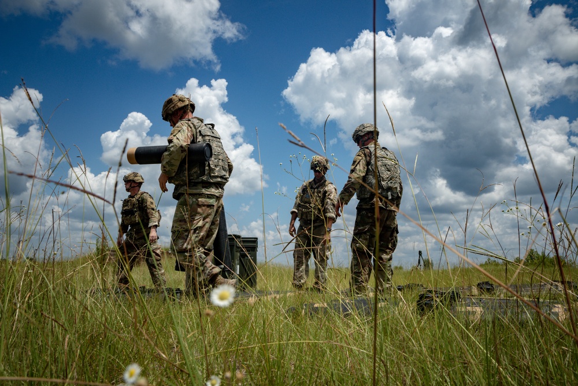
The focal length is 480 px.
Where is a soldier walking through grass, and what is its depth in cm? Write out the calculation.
Pixel: (195, 194)
Edges: (184, 96), (203, 289)
Size in the image = sqrt((203 - 184)**2 + (289 - 96)**2) = 194 px
Actual size ~ 174.1 cm
Distance from the camera = focal length * actual size / size in the image = 480 * 174.1 / 194 = 430.8 cm
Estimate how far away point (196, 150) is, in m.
4.120
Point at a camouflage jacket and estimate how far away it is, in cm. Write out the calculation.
Pixel: (191, 170)
Edges: (181, 120), (207, 193)
Size in the image = sqrt((207 - 181)**2 + (193 - 120)**2) = 77 px
Actual size ~ 70.5 cm
Distance from the camera = focal length * actual size / size in the image = 480 * 70.5 / 77 = 439.5 cm
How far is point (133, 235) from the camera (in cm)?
567.5
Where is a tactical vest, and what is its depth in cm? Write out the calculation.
Pixel: (206, 168)
Edges: (202, 182), (212, 123)
Size in the image = sqrt((212 - 202)**2 + (182 - 123)**2) = 60 px
Actual size ~ 54.8 cm
Distance from the camera = focal length * actual size / size in the image = 480 * 54.8 / 60 = 438.4 cm
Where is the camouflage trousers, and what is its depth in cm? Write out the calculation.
Pixel: (196, 239)
Edges: (195, 294), (197, 194)
Size in the image = sqrt((197 - 195)**2 + (294 - 194)**2) = 100 px
Actual size ~ 89.5 cm
Distance from the camera = focal length * actual size / size in the image = 480 * 89.5 / 100 = 429.6 cm
